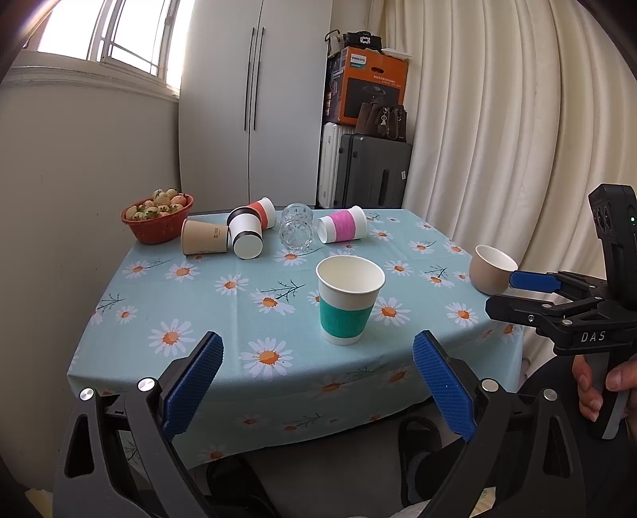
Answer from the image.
What is the distance between the camera and the pink-banded cup near (342, 230), in cm? Number only.
=> 49.5
What's the distance from my viewpoint to the brown cup near (203, 236), in cm? Number only.
=> 41.1
please estimate depth for the beige cup near (491, 269)
(Unit: cm) Number only.
=> 36.4
From this vantage point, how far off is the curtain near (497, 139), in cm? Number only.
=> 75.4
Which one is deeper in the image, the daisy tablecloth near (223, 314) or the red cup near (262, 210)?
=> red cup
Figure out the depth difference between the black-banded cup near (245, 234) and the closer green-banded paper cup near (348, 299)
(Unit: cm) Number only.
=> 17.0
